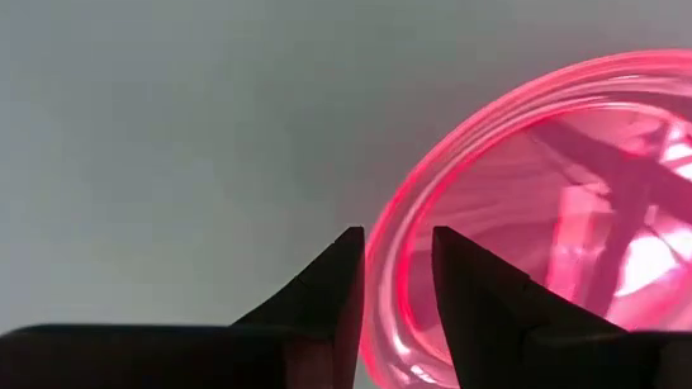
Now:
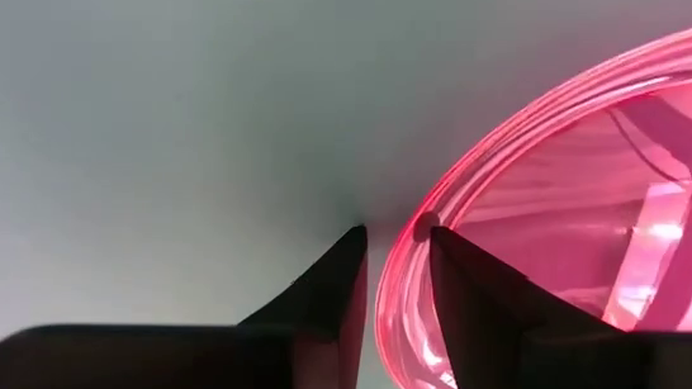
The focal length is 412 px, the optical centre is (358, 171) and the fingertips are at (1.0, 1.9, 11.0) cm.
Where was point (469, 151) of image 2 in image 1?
[421, 161]
